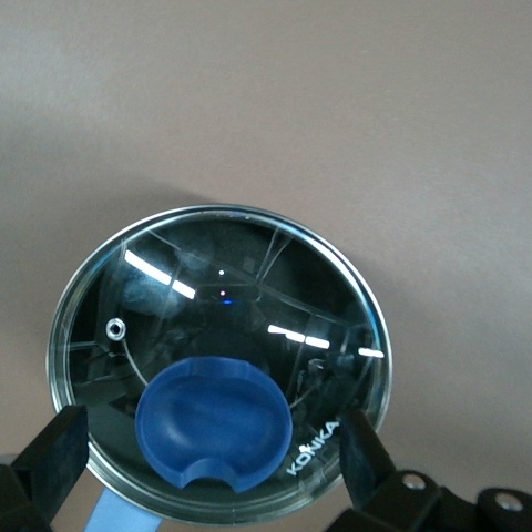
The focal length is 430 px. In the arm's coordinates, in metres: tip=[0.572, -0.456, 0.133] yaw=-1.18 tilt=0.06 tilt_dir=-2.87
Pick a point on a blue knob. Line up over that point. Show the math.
Blue knob: at (211, 412)
Going straight down, the gripper lands at: (215, 425)
Error right in the picture: about -0.002 m
Error up in the picture: about 0.005 m
Picture right, in the arm's axes = (cos(yaw), sin(yaw)) = (cos(-1.18), sin(-1.18)) = (0.381, -0.925)
Picture up, in the arm's axes = (-sin(yaw), cos(yaw)) = (0.925, 0.381)
Move = error right * picture right + error up * picture up = -0.002 * (0.381, -0.925) + 0.005 * (0.925, 0.381) = (0.004, 0.004) m
Goal = tip + move = (0.572, -0.456) + (0.004, 0.004) = (0.576, -0.452) m
Length of the move = sqrt(0.004^2 + 0.004^2) = 0.006 m
Lined up to begin with (within 0.02 m)? 0.006 < 0.02, so yes
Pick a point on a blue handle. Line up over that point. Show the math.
Blue handle: at (114, 517)
Going straight down, the gripper lands at: (215, 425)
Error right in the picture: about -0.062 m
Error up in the picture: about -0.082 m
Picture right, in the arm's axes = (cos(yaw), sin(yaw)) = (cos(-1.18), sin(-1.18)) = (0.381, -0.925)
Picture up, in the arm's axes = (-sin(yaw), cos(yaw)) = (0.925, 0.381)
Move = error right * picture right + error up * picture up = -0.062 * (0.381, -0.925) + (-0.082) * (0.925, 0.381) = (-0.099, 0.026) m
Goal = tip + move = (0.572, -0.456) + (-0.099, 0.026) = (0.473, -0.430) m
Length of the move = sqrt((-0.099)^2 + 0.026^2) = 0.102 m
Lined up to begin with (within 0.02 m)? 0.102 >= 0.02, so no
